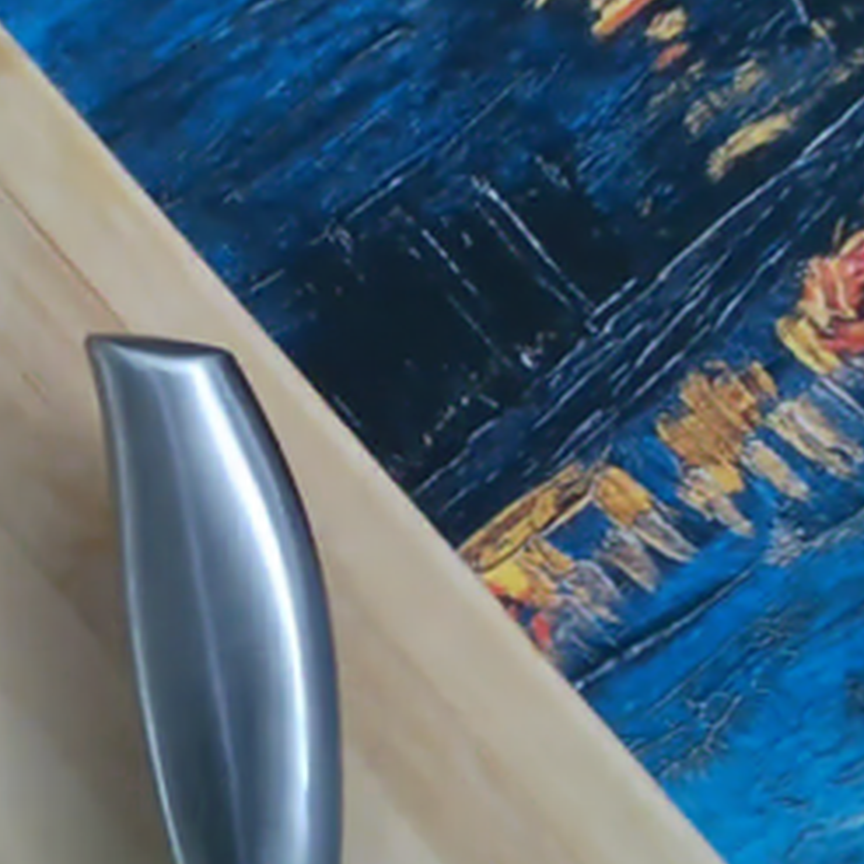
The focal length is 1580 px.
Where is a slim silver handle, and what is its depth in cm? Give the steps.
Location: (222, 561)
Endpoints: (134, 665), (331, 637)
Size in the image = sqrt((331 - 134)^2 + (665 - 637)^2) = 199 px
Real size ≈ 2.1 cm
Depth = focal length * real size / size in the image = 1580 * 2.1 / 199 = 16.7 cm
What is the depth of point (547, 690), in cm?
28.6
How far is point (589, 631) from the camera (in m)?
0.297
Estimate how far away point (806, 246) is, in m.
0.295
